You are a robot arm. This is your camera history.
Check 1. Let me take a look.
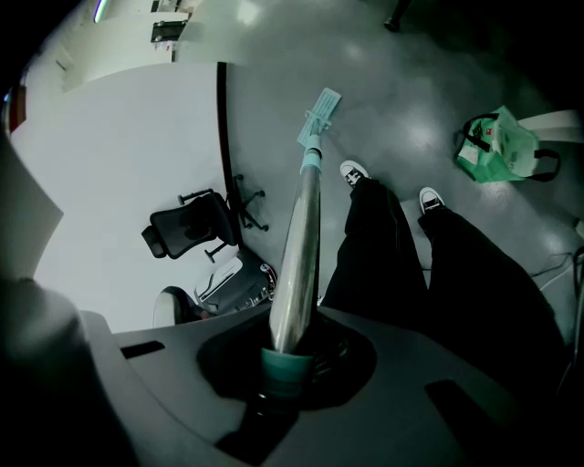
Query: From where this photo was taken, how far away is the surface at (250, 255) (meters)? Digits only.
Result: 2.11
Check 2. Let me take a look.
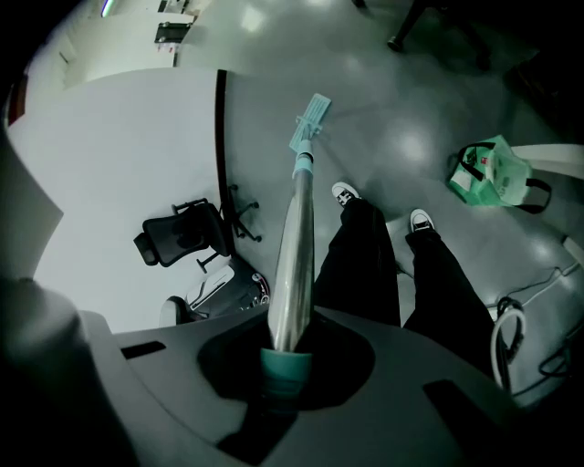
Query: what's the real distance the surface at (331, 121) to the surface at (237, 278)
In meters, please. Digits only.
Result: 2.05
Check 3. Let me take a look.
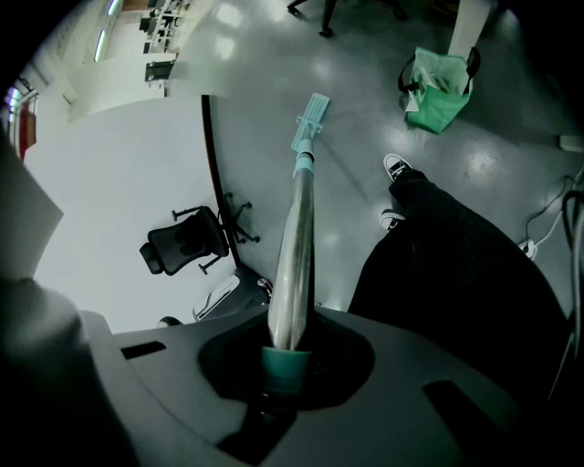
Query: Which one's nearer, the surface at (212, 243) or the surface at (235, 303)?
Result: surface at (212, 243)
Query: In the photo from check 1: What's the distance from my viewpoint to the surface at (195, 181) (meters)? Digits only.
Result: 1.26
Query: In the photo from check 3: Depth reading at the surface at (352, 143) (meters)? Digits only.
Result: 0.61
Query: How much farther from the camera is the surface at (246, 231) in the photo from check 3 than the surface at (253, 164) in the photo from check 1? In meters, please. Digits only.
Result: 0.46
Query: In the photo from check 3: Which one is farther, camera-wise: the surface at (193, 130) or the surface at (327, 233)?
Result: surface at (193, 130)
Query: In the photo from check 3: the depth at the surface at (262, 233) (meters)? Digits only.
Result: 1.47
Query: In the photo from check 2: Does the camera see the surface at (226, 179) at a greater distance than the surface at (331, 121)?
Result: Yep.
